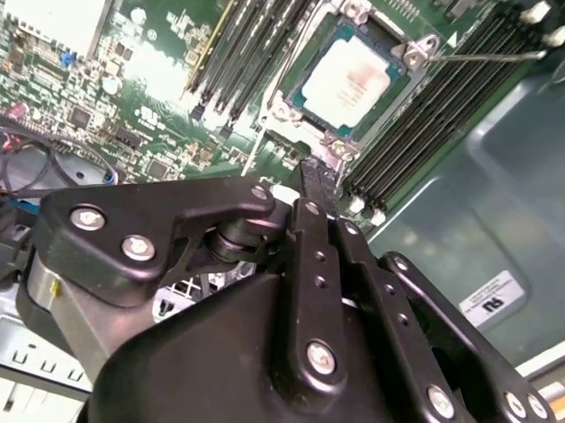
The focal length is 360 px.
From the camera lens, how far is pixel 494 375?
8.5cm

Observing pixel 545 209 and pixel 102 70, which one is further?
pixel 102 70

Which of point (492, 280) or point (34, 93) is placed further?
point (34, 93)

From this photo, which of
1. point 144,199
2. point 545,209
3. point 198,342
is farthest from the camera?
point 545,209

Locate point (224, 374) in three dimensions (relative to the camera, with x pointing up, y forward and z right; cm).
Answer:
(-2.7, 5.9, -1.0)

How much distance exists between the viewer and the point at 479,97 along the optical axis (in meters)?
0.23

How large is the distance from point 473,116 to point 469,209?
6.6 centimetres

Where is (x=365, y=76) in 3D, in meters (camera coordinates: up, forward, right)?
(0.081, 0.213, 0.050)

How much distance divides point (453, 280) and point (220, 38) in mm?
190

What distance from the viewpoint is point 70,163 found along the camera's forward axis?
10.38 inches

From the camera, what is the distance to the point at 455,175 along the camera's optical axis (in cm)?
23.6

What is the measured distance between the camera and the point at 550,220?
16.7cm

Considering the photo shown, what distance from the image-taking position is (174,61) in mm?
214

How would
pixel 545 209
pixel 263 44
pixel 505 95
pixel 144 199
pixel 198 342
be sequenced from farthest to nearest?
pixel 505 95, pixel 263 44, pixel 545 209, pixel 144 199, pixel 198 342

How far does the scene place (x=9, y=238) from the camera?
19.9cm

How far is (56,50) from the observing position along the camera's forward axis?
21.0cm

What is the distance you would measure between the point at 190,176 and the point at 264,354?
0.684ft

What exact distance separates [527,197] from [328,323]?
0.543ft

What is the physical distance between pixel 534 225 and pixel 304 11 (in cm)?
16.5

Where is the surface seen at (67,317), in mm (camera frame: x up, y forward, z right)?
(-20, 68, -41)

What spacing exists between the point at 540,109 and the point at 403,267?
0.16 m

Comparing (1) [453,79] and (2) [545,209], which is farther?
(1) [453,79]

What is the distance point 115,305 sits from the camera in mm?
68
